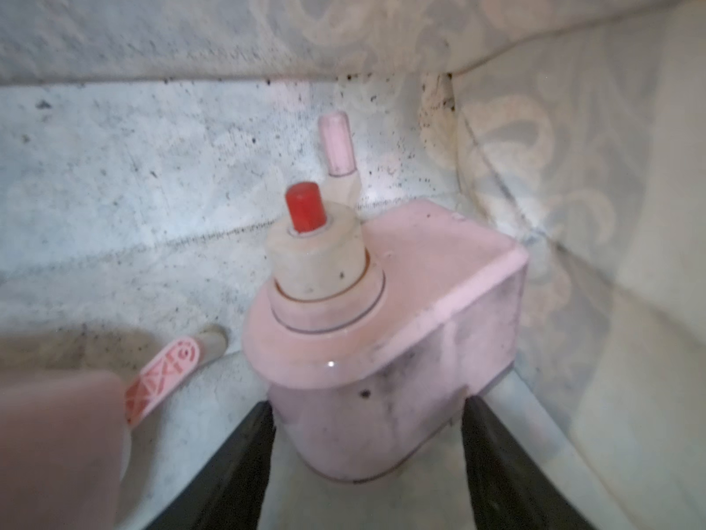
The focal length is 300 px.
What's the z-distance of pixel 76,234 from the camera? Approx. 11.7 centimetres.
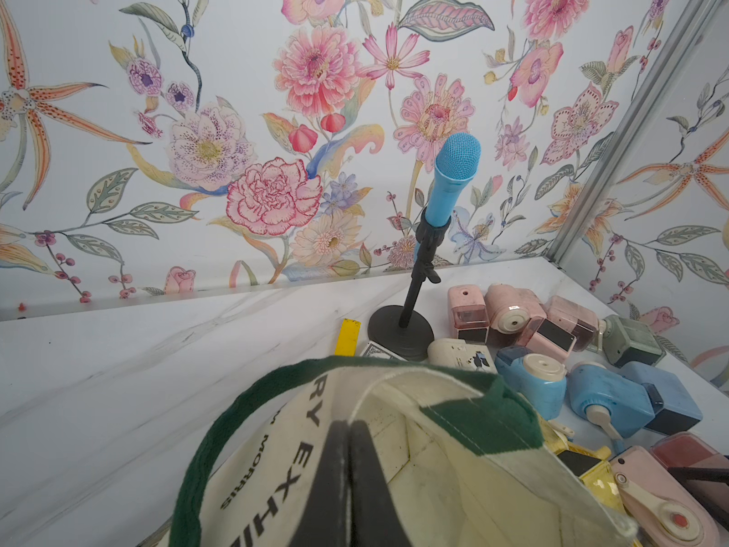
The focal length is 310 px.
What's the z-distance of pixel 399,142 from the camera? Approx. 52.6 centimetres.
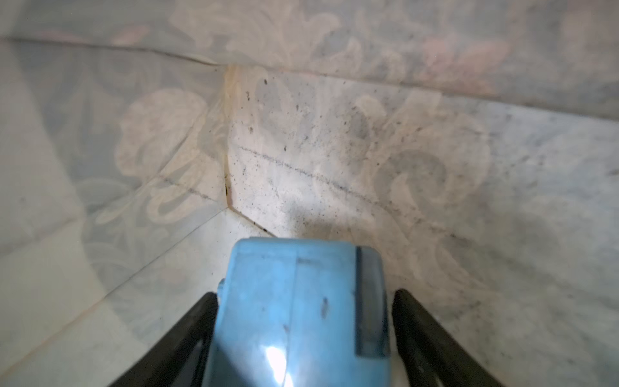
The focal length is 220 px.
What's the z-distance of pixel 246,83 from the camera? Approx. 13.6 centimetres.
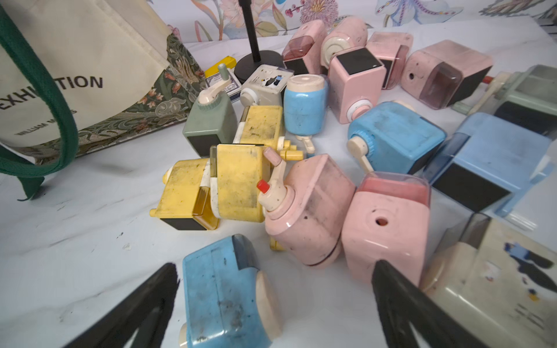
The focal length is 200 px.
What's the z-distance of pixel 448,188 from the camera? Approx. 20.8 centimetres.
